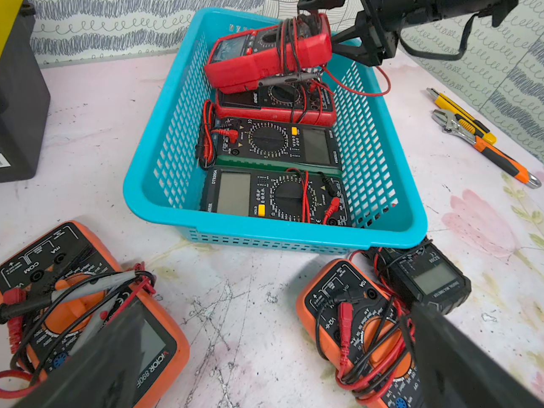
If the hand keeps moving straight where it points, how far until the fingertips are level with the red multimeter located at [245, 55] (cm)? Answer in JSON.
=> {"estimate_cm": 32.4}
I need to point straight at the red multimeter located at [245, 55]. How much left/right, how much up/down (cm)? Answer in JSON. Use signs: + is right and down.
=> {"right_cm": -4.1, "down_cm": -3.9}
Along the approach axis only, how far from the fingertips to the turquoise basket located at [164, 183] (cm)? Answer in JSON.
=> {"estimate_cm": 17.1}
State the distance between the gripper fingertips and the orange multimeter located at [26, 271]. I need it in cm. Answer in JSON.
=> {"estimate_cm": 25.8}
